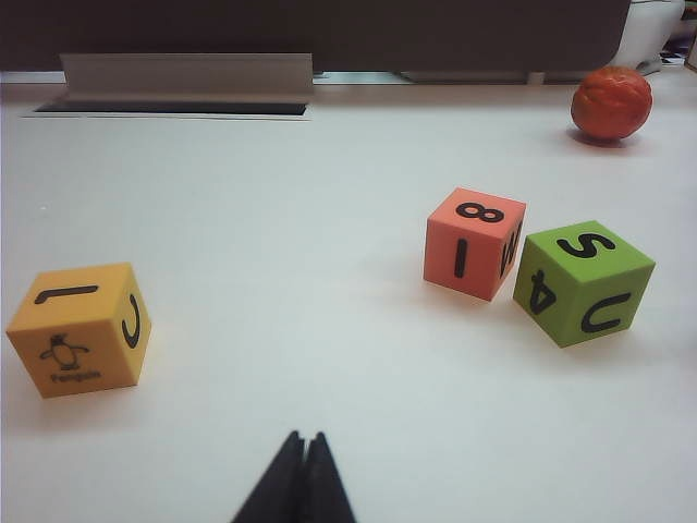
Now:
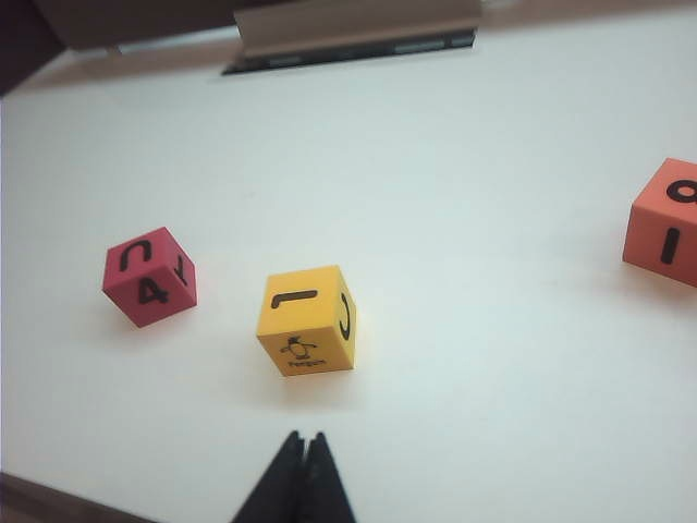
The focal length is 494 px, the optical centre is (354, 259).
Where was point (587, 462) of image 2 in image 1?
[387, 455]
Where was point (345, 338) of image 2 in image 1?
[130, 345]
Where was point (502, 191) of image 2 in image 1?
[320, 223]
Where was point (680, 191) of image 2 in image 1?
[466, 210]
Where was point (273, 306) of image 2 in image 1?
[38, 302]
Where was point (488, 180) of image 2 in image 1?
[308, 214]
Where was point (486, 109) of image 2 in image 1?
[310, 161]
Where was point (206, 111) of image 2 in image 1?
[6, 141]
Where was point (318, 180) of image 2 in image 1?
[128, 206]
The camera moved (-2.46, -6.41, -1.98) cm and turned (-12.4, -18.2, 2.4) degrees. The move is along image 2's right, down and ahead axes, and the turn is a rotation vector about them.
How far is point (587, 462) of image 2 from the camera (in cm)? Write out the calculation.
Match in image 1: (387, 455)
Lens distortion: small
Corrected for the turn = (387, 455) rotated by (12.4, 18.2, -2.4) degrees = (553, 344)
Parallax in y = 344 - 462 = -118 px
Pixels from centre = 344 - 259 = 85 px
Depth = (focal length × move down - pixels from centre × move ahead) / parallax = (494 × (-6.41) - 85 × (-1.98)) / (-118) = (-3166.54 - (-168.3)) / (-118) = -2998.24 / (-118) = 25.4 cm
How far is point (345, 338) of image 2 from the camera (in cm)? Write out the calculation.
Match in image 1: (130, 345)
Lens distortion: small
Corrected for the turn = (130, 345) rotated by (12.4, 18.2, -2.4) degrees = (304, 239)
Parallax in y = 239 - 338 = -99 px
Pixels from centre = 239 - 259 = -20 px
Depth = (focal length × move down - pixels from centre × move ahead) / parallax = (494 × (-6.41) - (-20) × (-1.98)) / (-99) = (-3166.54 - 39.6) / (-99) = -3206.14 / (-99) = 32.4 cm
